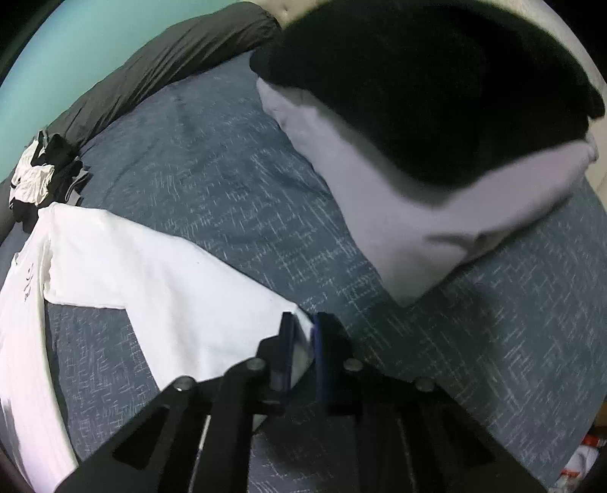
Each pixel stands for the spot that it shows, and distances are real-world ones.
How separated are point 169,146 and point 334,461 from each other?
1.251 ft

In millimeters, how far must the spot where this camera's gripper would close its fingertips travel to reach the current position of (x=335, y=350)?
38

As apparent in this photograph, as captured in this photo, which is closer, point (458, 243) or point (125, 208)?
point (458, 243)

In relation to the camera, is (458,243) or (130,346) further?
(130,346)

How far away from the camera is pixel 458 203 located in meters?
0.061

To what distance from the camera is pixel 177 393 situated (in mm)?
66

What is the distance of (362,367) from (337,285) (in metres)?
0.057

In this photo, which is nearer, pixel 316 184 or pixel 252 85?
pixel 316 184

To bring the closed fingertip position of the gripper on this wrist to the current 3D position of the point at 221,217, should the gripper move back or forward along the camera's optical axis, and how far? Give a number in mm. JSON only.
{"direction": "forward", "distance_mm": 45}

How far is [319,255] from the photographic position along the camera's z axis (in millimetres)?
144

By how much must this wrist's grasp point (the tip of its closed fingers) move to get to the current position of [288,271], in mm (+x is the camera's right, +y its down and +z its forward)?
(-11, -30, 13)

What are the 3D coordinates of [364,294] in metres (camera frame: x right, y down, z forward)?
(0.034, 0.019, 0.127)

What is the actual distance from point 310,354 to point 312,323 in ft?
0.055

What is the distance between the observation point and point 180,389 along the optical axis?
0.068 meters

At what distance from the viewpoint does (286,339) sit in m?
0.101

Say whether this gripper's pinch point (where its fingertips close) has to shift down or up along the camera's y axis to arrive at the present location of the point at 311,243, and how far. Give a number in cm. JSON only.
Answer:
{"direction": "up", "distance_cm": 4.8}

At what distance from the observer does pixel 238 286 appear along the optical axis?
14.0cm

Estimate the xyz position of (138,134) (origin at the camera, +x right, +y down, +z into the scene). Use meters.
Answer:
(-0.336, -0.256, 0.334)

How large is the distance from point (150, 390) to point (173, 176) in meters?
0.216

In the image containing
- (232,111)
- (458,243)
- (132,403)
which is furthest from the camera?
(232,111)

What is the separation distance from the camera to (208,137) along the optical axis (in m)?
0.250

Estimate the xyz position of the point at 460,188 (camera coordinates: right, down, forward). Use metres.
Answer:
(0.051, -0.023, 0.061)

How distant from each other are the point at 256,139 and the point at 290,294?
18.0 cm

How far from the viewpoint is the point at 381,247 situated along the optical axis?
3.32 inches

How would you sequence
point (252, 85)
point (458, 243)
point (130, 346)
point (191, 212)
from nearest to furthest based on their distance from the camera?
point (458, 243) → point (130, 346) → point (191, 212) → point (252, 85)

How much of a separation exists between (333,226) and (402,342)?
0.085 meters

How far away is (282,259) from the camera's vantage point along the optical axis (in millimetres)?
147
